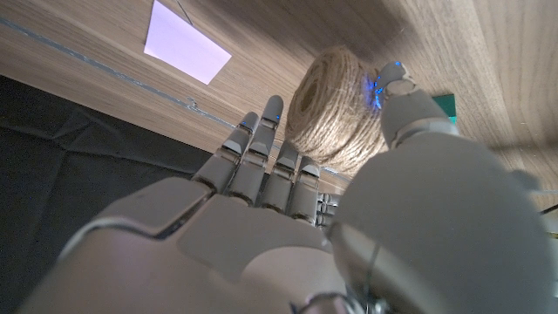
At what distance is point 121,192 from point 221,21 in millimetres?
505

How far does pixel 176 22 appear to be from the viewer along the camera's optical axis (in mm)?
191

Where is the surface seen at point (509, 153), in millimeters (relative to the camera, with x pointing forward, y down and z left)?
(291, -15, -341)

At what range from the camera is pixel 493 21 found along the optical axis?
0.457 ft

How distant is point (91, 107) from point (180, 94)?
326 mm

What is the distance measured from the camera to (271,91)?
266 millimetres

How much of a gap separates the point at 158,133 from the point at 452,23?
0.62 m

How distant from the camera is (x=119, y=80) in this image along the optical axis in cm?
32.1

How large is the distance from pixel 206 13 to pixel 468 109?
0.30 m

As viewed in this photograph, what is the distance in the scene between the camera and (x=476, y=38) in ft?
0.50

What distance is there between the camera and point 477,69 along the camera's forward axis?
176 mm

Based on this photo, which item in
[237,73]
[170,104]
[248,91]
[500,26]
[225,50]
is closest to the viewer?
[500,26]

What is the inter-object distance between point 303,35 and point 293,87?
74 mm

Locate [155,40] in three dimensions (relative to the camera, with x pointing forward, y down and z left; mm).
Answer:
(216, -127, 141)

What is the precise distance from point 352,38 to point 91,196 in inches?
24.39

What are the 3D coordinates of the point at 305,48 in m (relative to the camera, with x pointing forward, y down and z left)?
(0.191, -0.105, -0.023)

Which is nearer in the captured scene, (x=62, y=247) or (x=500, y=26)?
(x=500, y=26)

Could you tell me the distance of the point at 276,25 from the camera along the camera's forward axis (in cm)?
17.6

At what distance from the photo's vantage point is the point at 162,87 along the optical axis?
314 millimetres

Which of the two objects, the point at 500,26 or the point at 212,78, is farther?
the point at 212,78

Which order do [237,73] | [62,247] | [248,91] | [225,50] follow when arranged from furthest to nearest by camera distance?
[62,247]
[248,91]
[237,73]
[225,50]

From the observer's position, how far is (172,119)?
429mm

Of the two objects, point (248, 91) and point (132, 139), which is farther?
point (132, 139)
